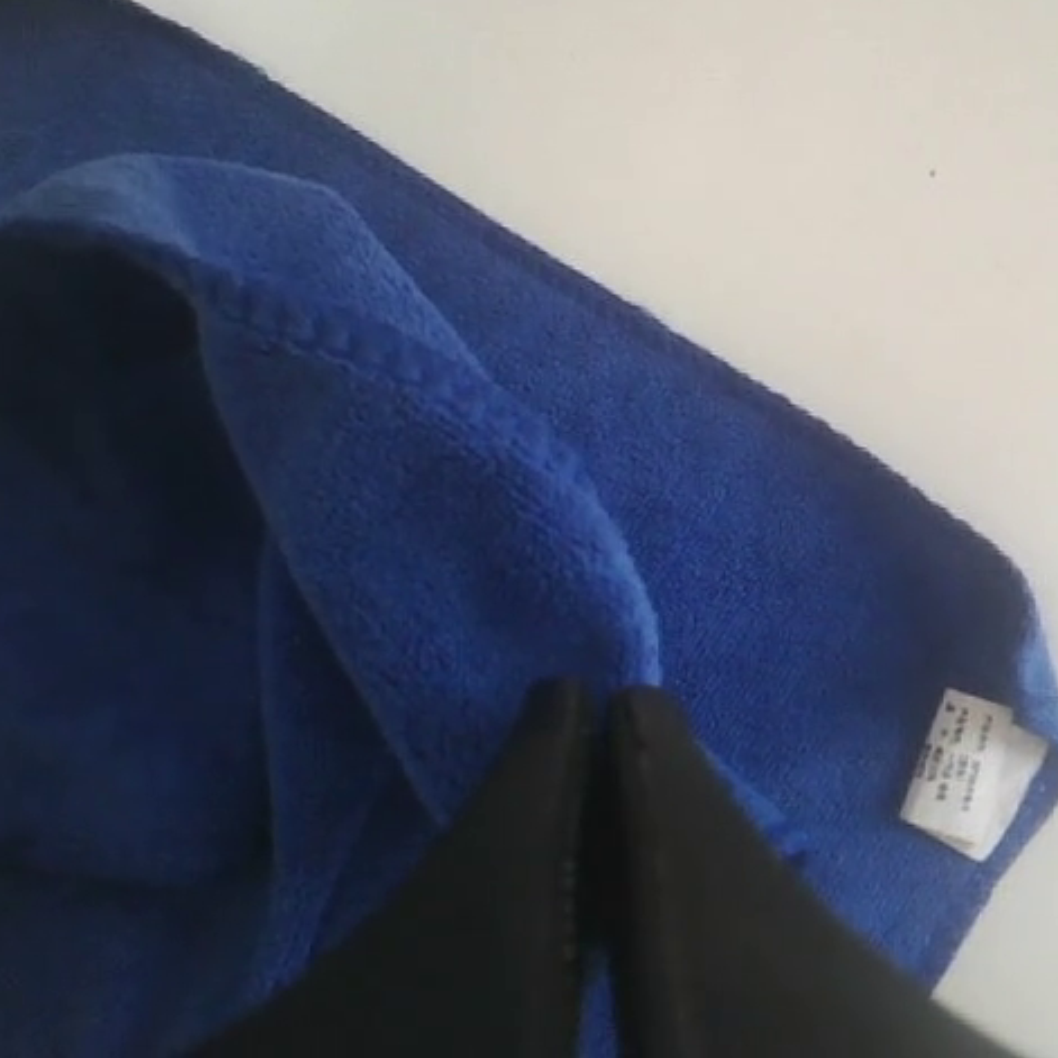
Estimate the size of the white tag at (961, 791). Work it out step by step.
Actual size ≈ 2.6 cm
Endpoints: (938, 838), (1003, 708)
Size in pixels = √((1003 - 938)² + (838 - 708)²) = 145 px
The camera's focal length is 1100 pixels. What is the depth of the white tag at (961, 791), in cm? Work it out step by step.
Distance = focal length × actual size / size in pixels = 1100 × 2.6 / 145 = 19.7 cm
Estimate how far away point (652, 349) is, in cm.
22.0
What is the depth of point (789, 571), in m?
0.206
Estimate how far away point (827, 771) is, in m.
0.195
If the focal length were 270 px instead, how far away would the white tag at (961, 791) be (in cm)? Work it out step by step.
Distance = focal length × actual size / size in pixels = 270 × 2.6 / 145 = 4.8 cm
